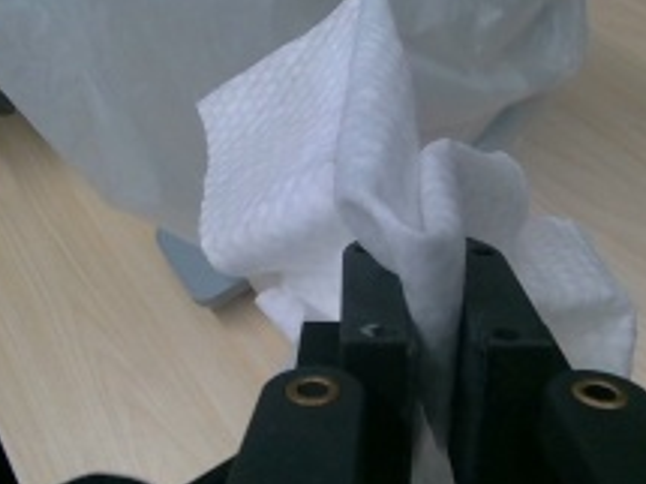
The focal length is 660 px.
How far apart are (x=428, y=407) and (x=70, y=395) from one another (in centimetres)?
33.7

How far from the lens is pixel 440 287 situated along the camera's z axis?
0.087 metres

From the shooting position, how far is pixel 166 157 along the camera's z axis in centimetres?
23.6

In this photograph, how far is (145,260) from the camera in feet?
1.380

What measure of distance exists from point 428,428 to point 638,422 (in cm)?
3.0

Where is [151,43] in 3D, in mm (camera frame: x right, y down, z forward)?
(-50, -58, 192)

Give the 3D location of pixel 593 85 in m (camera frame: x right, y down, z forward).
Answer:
(0.186, -0.107, 0.439)

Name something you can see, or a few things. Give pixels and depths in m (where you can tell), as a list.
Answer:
- clear liner bag [283, 1]
- paper towel [353, 160]: 0.094 m

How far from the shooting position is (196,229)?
0.904ft

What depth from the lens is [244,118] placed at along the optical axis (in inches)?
5.37

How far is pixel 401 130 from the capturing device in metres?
0.106

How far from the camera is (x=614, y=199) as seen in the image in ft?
1.269

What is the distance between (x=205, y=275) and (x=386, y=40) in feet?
0.870

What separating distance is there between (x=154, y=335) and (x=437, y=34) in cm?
26.0

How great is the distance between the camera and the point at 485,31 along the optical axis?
20.8 centimetres

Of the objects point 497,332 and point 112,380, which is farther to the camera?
point 112,380

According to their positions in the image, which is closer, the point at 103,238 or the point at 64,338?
the point at 64,338

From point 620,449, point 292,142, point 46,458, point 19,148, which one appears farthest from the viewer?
point 19,148
